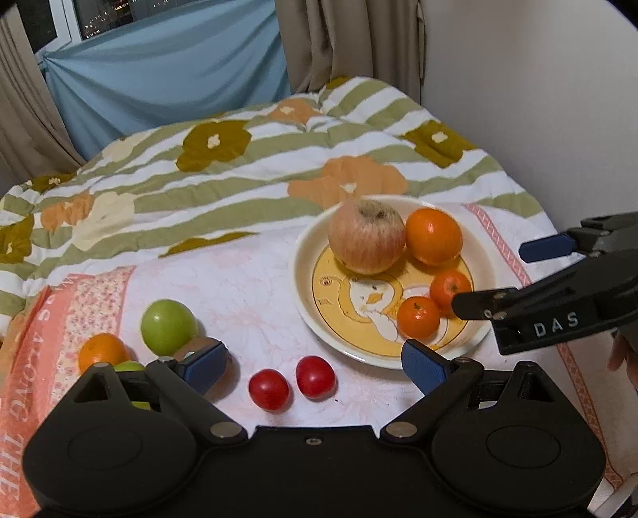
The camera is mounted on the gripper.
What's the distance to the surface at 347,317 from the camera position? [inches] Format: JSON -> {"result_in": 10.3}
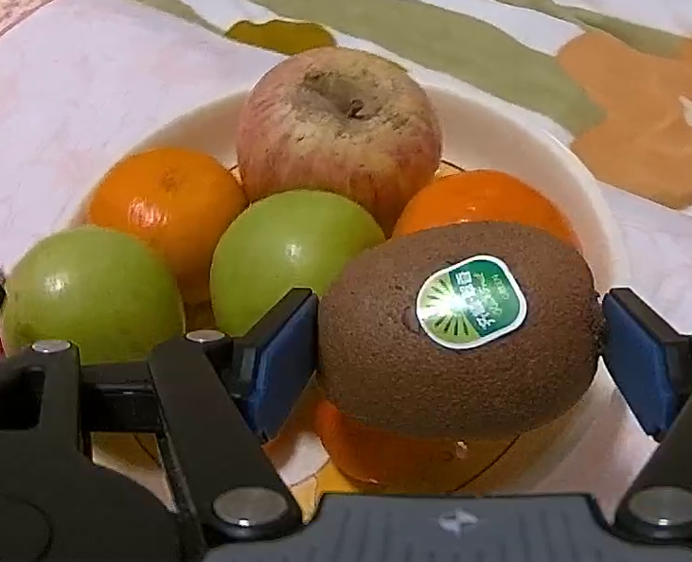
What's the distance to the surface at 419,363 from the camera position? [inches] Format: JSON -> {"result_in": 4.9}
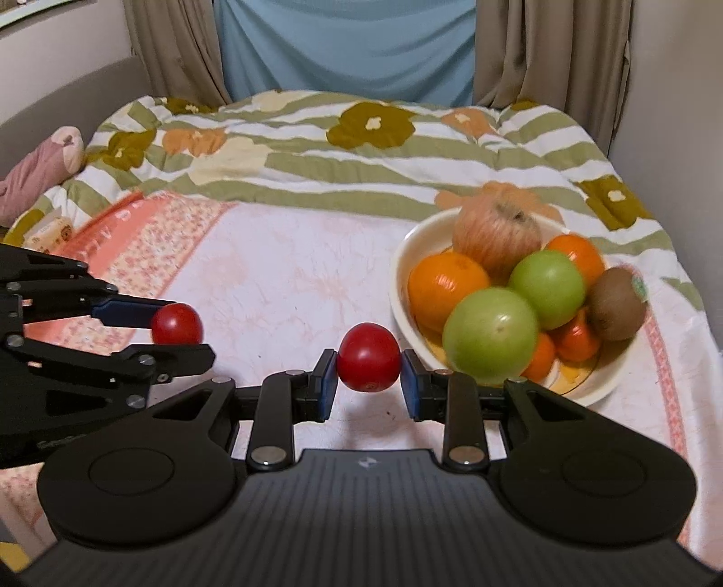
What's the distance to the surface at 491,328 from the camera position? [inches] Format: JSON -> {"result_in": 6.0}
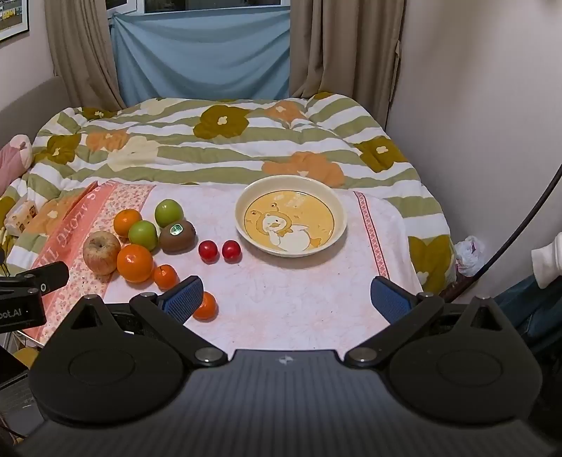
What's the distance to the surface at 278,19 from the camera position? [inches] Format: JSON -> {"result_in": 47.0}
